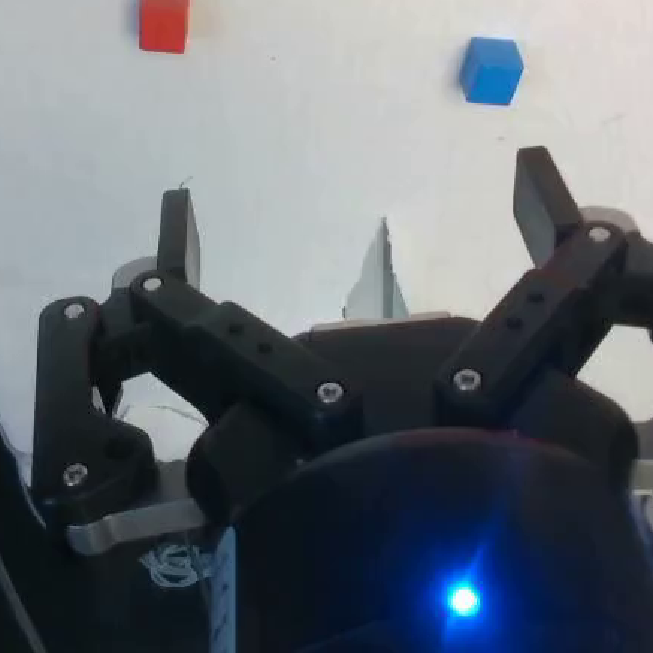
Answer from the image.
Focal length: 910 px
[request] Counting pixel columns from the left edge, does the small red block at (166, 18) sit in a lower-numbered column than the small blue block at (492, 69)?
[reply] yes
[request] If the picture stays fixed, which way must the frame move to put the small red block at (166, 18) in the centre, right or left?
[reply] left
